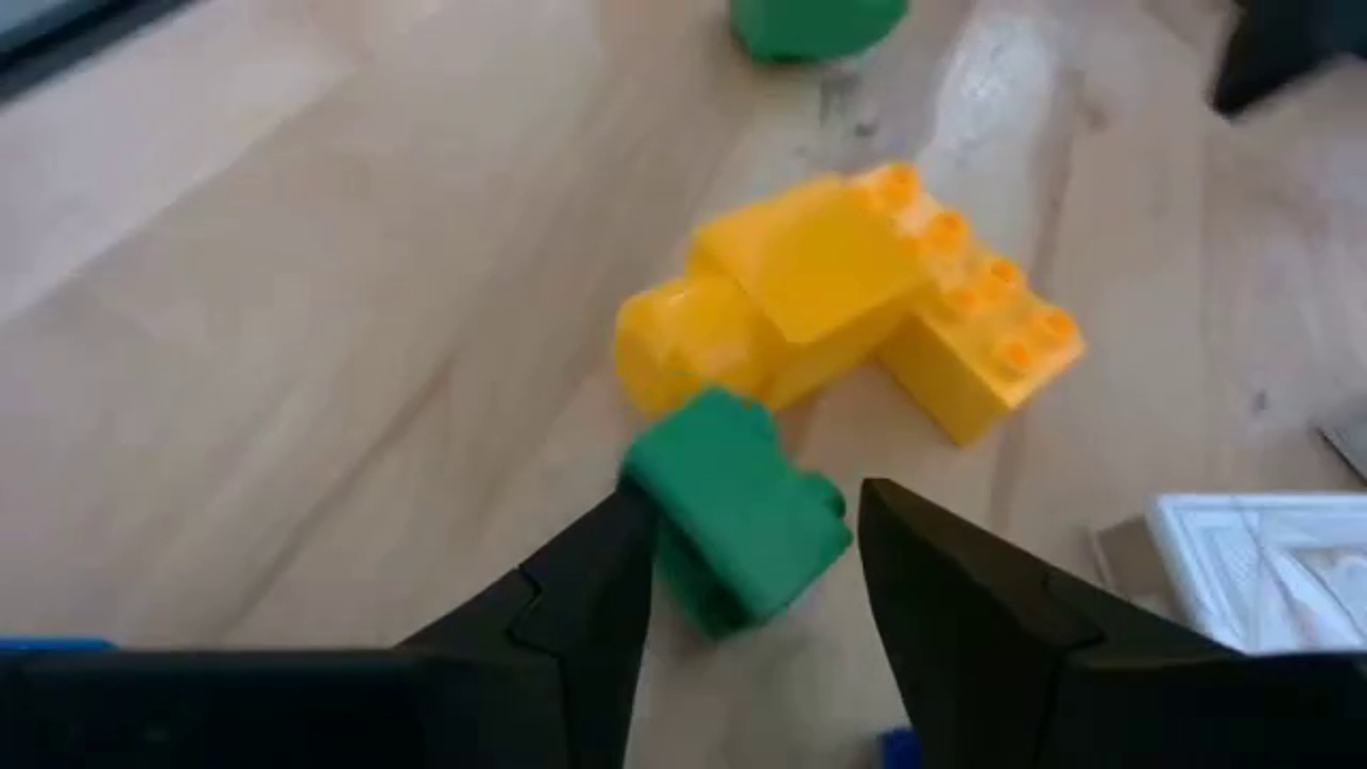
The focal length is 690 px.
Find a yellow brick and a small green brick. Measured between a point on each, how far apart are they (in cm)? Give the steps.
Yellow brick: at (842, 300), depth ≈ 12.7 cm
Small green brick: at (735, 513), depth ≈ 9.7 cm
Gap across the image ≈ 4.0 cm
Depth gap = 12.7 − 9.7 = 3.0 cm
Total distance = √(gap across the image² + depth gap²) = √(4.0² + 3.0²) = 5.0 cm
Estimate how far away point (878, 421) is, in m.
0.152
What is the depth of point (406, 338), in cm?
13.8
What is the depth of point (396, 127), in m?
0.167
